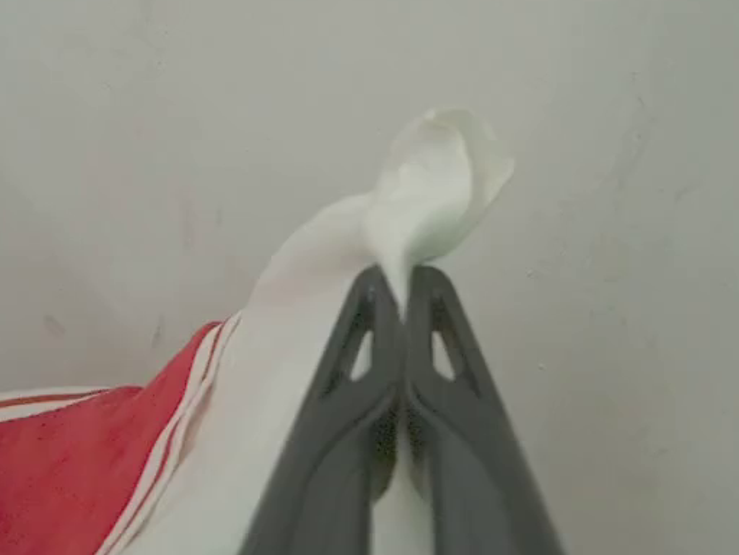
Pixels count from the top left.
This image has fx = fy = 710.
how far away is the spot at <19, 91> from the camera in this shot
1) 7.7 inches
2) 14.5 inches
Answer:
2
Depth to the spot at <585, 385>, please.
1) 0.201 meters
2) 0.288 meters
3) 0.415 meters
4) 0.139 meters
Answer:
3
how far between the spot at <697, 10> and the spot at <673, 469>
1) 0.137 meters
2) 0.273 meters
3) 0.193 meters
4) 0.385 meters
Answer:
2
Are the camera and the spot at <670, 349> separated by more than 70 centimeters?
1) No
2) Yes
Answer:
1
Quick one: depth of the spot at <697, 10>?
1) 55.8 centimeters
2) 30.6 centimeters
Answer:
2
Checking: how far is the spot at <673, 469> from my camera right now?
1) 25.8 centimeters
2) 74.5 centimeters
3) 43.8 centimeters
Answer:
3
